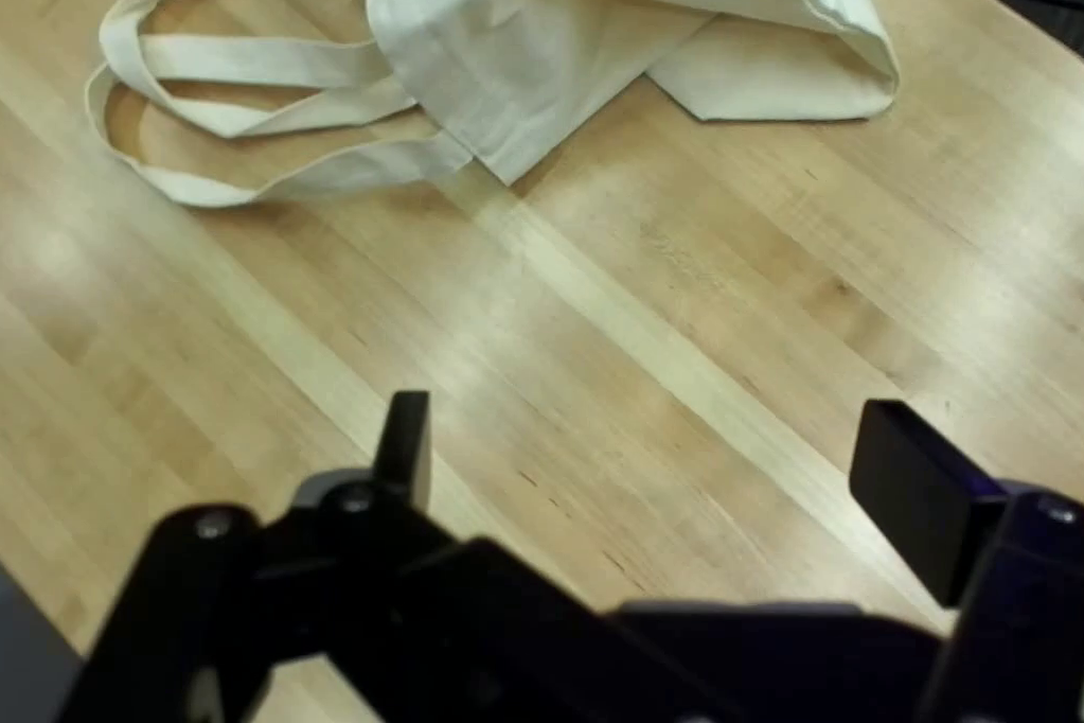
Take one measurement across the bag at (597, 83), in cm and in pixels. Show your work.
True size ≈ 46.3 cm
Edges: (88, 83), (898, 83)
Size in the image = 898 − 88 = 810 px
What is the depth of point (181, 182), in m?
0.44
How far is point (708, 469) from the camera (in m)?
0.40
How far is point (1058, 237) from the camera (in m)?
0.40
